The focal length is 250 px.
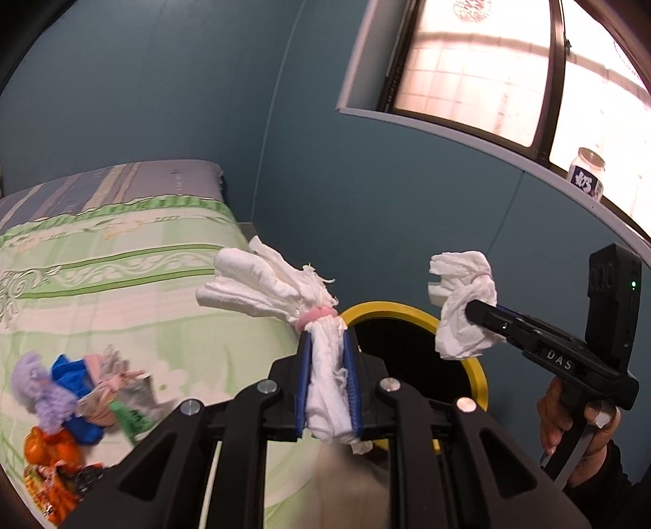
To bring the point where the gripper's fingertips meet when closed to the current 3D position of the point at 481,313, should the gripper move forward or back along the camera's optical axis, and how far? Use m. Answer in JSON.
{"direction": "forward", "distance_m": 0.043}

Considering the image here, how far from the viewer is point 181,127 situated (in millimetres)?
1107

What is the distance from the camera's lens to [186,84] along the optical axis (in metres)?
0.949

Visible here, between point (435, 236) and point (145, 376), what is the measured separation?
58.9 centimetres

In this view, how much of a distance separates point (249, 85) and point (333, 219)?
1.107 m

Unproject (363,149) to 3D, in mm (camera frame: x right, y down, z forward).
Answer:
(115, -385, 682)

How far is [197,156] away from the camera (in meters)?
1.269

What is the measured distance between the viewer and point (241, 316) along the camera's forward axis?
13.68 inches

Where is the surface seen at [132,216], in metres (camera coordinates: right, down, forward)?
(-0.496, -0.154, 0.489)

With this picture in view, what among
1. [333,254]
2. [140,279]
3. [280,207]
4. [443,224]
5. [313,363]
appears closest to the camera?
[313,363]

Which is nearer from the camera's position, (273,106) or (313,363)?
(313,363)

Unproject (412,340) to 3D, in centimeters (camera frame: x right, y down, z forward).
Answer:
(16.3, 12.1, 43.9)

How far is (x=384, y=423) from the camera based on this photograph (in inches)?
2.47

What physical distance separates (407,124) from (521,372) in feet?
2.035

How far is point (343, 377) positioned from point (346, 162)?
2.594ft

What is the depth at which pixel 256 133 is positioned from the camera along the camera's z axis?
1363mm

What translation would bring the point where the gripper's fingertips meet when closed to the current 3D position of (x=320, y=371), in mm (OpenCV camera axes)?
(-2, 3, -37)

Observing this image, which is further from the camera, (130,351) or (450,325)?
(130,351)

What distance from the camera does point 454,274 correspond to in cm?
22.0

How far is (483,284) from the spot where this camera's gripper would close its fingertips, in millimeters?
151

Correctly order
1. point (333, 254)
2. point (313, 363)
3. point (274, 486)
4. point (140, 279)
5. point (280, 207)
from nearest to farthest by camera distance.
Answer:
point (313, 363) → point (274, 486) → point (140, 279) → point (333, 254) → point (280, 207)

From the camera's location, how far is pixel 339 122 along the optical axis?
29.94 inches

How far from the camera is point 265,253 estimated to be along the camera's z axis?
14.1 centimetres

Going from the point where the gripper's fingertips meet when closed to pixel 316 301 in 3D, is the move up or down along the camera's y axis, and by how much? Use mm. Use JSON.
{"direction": "up", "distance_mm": 22}

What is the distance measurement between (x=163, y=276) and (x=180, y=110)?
1308mm

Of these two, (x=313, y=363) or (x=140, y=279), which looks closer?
(x=313, y=363)

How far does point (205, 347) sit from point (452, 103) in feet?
2.878
